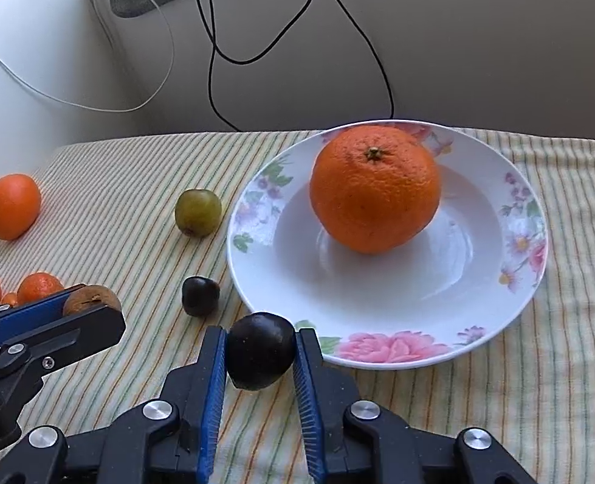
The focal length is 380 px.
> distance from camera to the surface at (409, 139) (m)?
0.189 m
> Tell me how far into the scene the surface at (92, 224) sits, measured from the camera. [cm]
30.0 cm
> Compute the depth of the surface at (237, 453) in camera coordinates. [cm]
15.0 cm
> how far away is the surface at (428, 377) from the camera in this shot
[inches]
6.4 in
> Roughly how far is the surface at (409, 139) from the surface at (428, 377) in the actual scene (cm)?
12.0 cm
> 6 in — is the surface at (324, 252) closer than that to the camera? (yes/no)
no
